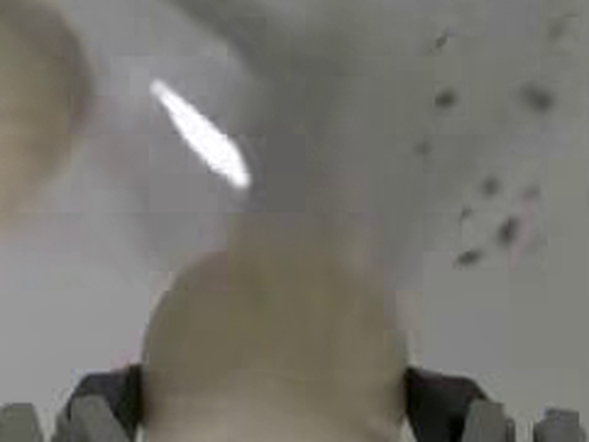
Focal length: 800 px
[INFO] the spot at pixel <524, 316> depth (from camera): 36.9 cm
[INFO] measured depth of the spot at pixel <279, 3>: 34.1 cm
[INFO] the spot at pixel <262, 6> camera distance: 33.8 cm
[INFO] lens-to-spot at pixel <414, 10> distance: 35.4 cm
[INFO] line length the spot at pixel <414, 10> to the spot at pixel <524, 316>: 14.5 cm
